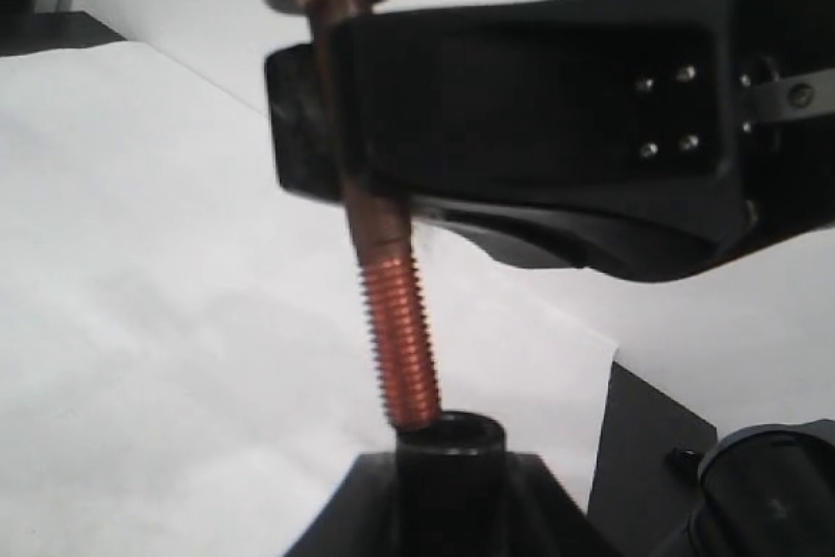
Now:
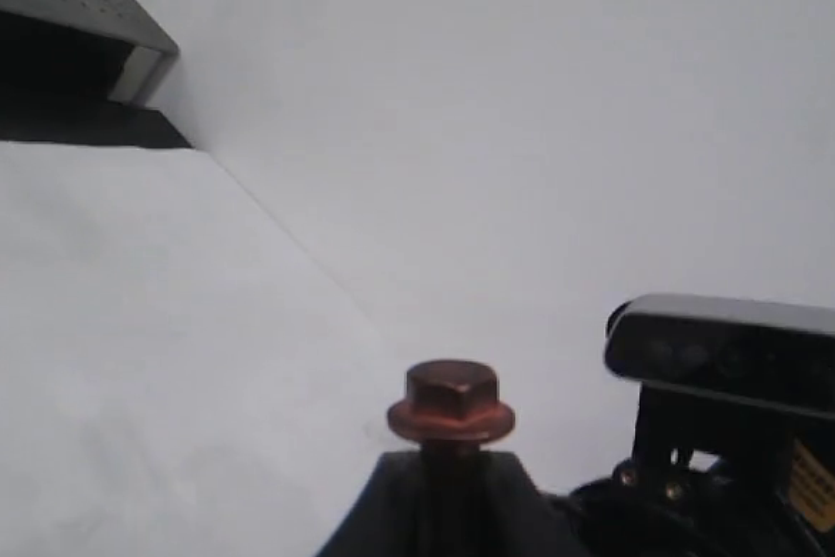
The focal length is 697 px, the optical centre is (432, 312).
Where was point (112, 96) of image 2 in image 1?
[36, 9]
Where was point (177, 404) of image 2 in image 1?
[153, 277]
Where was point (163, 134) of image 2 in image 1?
[92, 33]
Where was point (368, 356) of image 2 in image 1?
hidden
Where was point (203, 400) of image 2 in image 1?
[180, 270]
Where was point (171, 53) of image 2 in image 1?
out of view
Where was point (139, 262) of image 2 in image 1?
[88, 156]
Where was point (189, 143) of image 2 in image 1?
[119, 35]
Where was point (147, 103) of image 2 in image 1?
[71, 7]
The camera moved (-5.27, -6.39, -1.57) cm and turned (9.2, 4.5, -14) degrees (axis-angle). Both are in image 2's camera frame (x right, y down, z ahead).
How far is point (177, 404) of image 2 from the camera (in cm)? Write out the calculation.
In image 1: (153, 277)
Lens distortion: small
Corrected for the turn = (153, 277) rotated by (-9.2, -4.5, 14) degrees = (92, 313)
Shift in y = 313 - 404 = -91 px
Pixels from centre = 313 - 312 = 1 px
Depth = (focal length · move down - pixels from centre · move ahead) / shift = (697 · (-6.39) - 1 · (-1.57)) / (-91) = (-4453.83 - (-1.57)) / (-91) = -4452.26 / (-91) = 48.9 cm
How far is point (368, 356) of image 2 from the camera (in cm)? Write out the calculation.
In image 1: hidden, so can't triangulate
Estimated depth ≈ 74.2 cm
